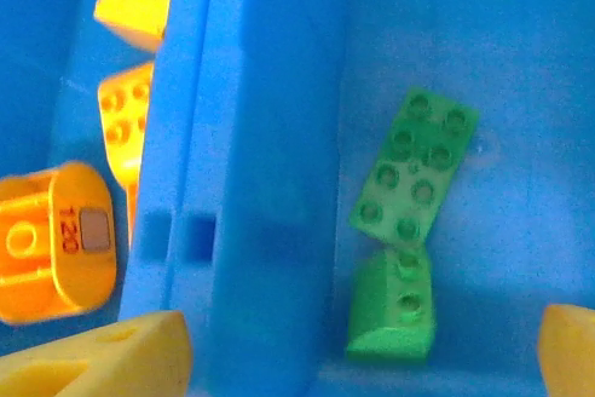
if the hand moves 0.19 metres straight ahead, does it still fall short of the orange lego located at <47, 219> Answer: no
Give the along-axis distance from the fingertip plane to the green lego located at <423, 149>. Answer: It's 0.107 metres.
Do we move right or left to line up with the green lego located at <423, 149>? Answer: right
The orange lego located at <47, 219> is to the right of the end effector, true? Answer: no
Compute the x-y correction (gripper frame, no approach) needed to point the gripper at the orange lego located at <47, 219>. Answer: Shift 0.129 metres left and 0.035 metres down.
